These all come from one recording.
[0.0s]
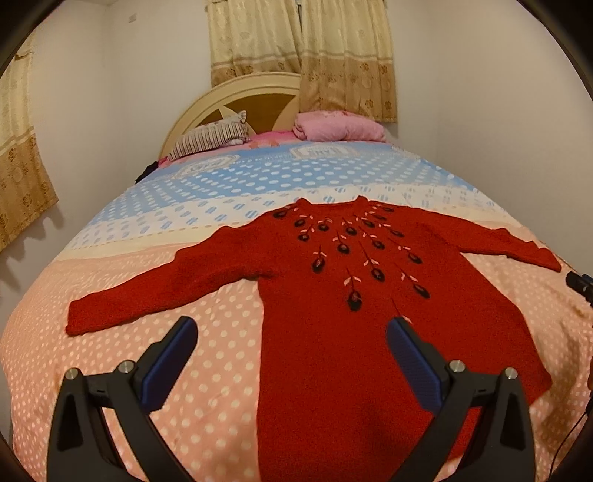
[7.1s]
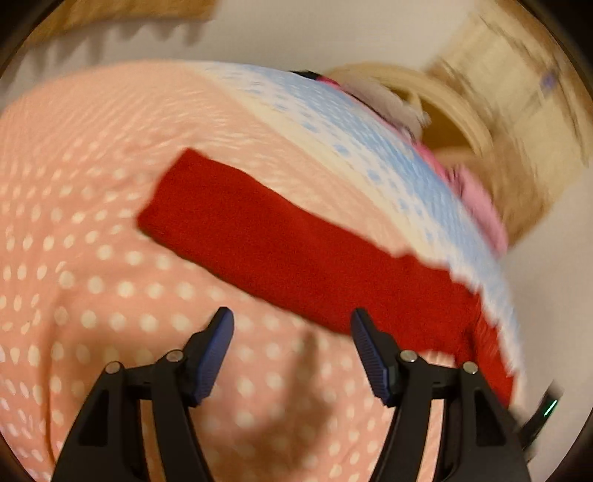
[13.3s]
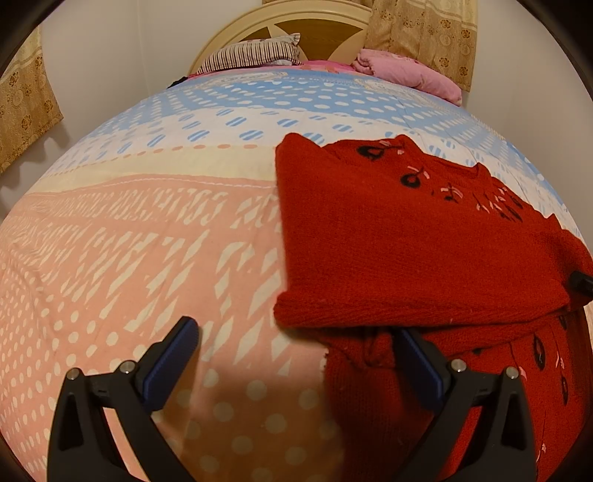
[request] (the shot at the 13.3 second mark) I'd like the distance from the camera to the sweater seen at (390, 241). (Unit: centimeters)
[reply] It's 10.8 cm away.
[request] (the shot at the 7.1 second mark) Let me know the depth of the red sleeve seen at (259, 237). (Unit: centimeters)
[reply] Around 14.5 cm.
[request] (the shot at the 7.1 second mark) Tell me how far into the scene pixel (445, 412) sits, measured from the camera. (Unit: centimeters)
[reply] About 5.2 cm.
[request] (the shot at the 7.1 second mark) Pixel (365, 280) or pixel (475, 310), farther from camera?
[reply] My answer is pixel (475, 310).
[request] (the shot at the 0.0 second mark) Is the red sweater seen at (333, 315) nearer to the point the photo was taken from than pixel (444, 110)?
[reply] Yes.
